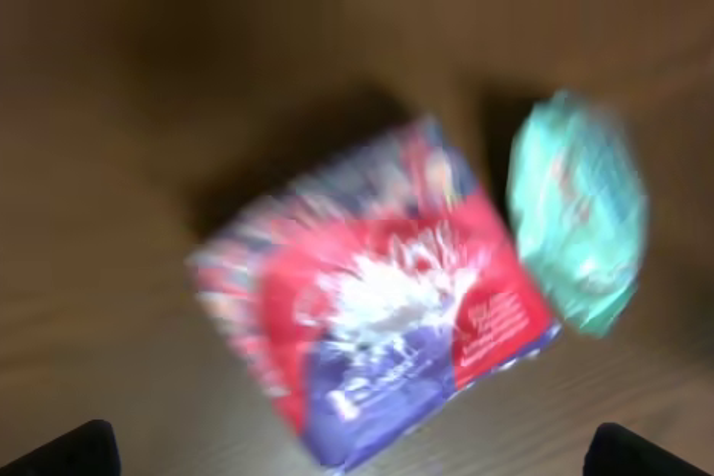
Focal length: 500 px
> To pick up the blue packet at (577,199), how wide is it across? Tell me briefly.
Around 7.7 centimetres across.
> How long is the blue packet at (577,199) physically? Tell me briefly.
13.0 centimetres.
